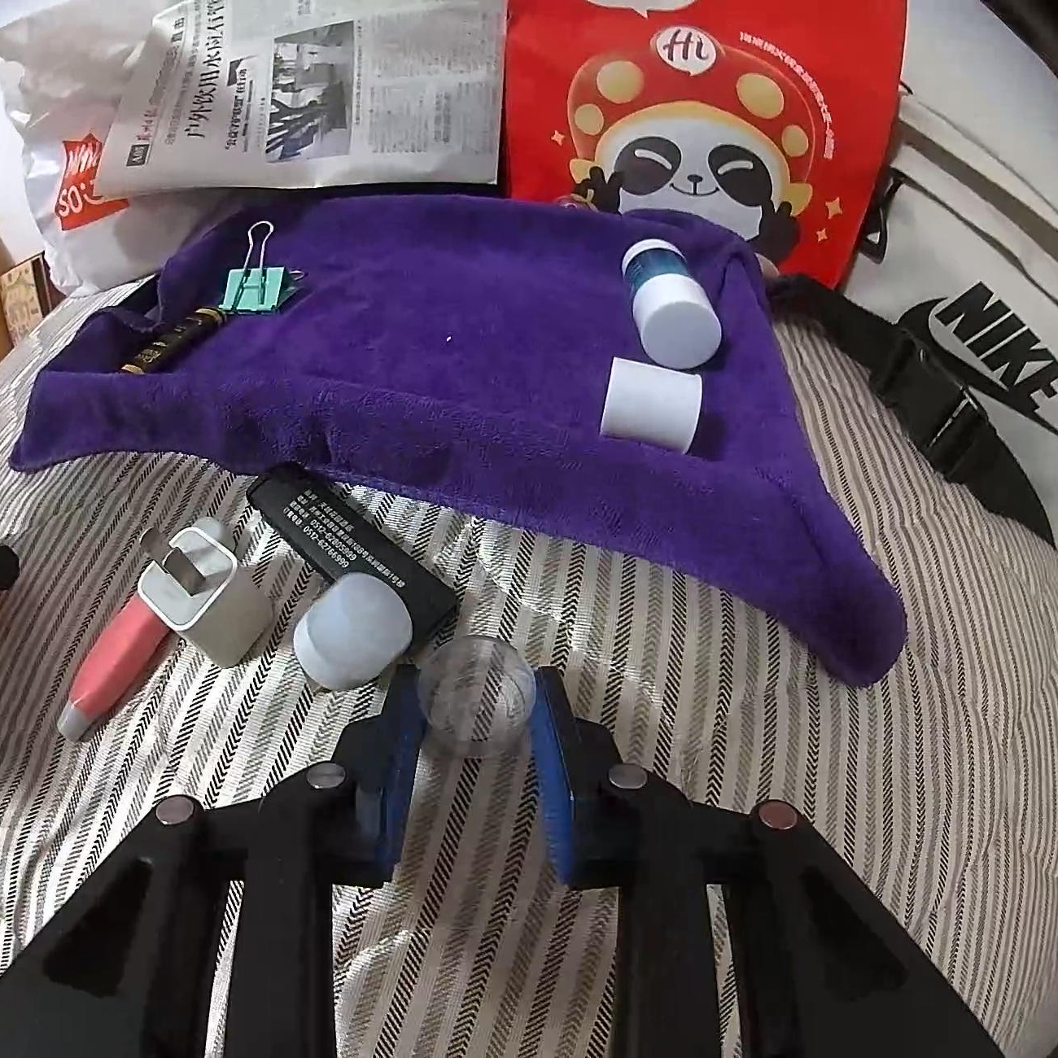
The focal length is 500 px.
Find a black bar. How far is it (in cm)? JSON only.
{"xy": [351, 545], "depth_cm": 13.9}
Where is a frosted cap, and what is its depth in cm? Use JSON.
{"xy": [349, 636], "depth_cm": 11.0}
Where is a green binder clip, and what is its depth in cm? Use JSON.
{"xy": [255, 290], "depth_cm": 22.7}
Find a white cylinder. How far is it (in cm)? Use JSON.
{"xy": [649, 402], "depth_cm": 14.5}
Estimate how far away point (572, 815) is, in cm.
7.0
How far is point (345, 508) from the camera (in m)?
0.15
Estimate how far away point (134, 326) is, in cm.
20.7
